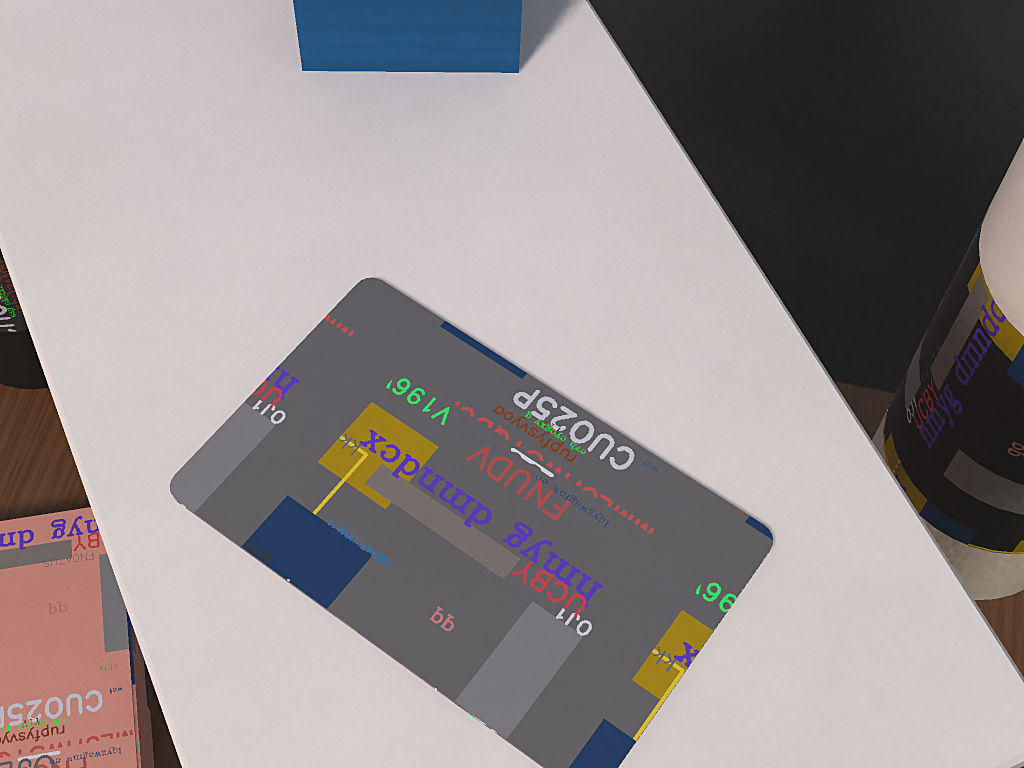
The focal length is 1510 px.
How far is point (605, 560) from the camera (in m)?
0.243
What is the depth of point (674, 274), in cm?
27.3
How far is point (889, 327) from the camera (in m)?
1.026
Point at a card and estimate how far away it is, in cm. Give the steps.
Position in the image: (476, 527)
Edges: (269, 376), (686, 669)
Apparent size = sqrt((686 - 269)^2 + (669 - 376)^2) = 510 px
True size: about 8.6 cm
Distance = focal length * true size / apparent size = 1510 * 8.6 / 510 = 25.5 cm
